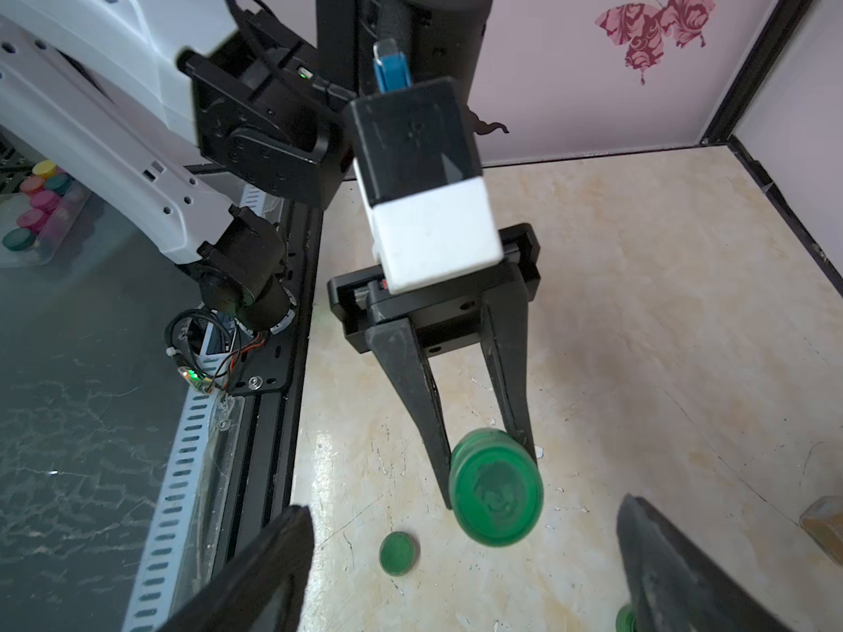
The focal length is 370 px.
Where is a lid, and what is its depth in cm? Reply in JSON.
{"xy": [495, 496], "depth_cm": 12.8}
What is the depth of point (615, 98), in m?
0.63
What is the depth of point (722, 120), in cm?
65.7
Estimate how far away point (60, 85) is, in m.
0.26
